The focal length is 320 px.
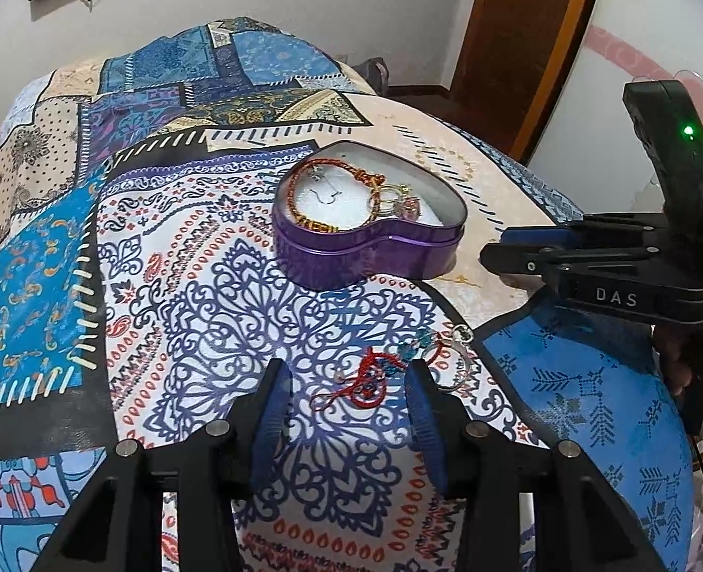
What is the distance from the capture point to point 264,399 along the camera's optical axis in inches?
3.58

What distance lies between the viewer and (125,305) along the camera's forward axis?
13.8 cm

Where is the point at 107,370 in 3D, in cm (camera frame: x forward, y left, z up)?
(11.2, 11.3, -3.9)

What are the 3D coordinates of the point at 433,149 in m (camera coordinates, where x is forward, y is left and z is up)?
(0.271, -0.076, 0.127)

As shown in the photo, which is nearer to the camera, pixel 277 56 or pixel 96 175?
pixel 96 175

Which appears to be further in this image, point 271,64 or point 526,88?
point 526,88

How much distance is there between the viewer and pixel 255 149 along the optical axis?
220 millimetres

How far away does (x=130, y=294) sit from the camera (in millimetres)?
141

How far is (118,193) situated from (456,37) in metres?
2.261

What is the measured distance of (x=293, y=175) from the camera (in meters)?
0.167

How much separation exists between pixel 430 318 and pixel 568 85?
1176mm

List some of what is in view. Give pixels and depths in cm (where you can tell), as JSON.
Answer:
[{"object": "bed", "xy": [89, 276], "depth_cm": 13.6}, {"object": "loose ring", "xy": [457, 366]}]

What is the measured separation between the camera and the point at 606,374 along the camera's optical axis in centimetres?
11.2

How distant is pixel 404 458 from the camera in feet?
0.341

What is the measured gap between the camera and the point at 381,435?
10.9 centimetres

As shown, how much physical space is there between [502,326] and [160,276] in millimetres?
176

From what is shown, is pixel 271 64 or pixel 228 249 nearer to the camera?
pixel 228 249

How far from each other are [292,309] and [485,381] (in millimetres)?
91
